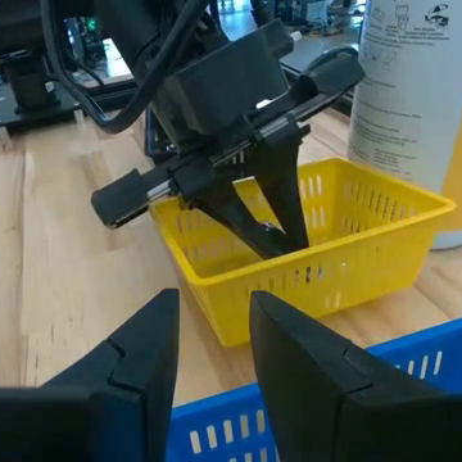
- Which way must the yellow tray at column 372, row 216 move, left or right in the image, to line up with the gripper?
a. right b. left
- b
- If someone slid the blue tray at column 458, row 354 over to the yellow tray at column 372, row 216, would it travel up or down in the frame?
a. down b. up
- b
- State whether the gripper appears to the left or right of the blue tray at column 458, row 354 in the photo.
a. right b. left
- b
